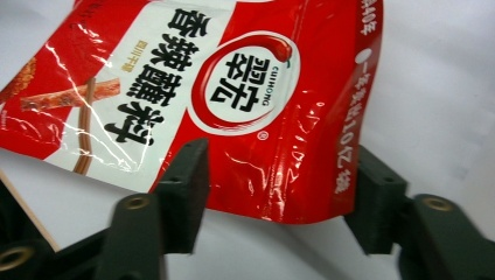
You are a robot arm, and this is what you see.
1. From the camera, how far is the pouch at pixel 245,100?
~14.2 cm
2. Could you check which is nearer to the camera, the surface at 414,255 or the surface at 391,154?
the surface at 414,255
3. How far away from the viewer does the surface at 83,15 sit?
~16.7 cm
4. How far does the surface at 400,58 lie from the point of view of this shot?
~16.2 cm
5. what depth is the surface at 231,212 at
~11.6 cm
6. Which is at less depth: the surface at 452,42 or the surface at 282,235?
the surface at 282,235
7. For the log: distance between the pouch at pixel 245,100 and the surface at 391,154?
~8.3 cm
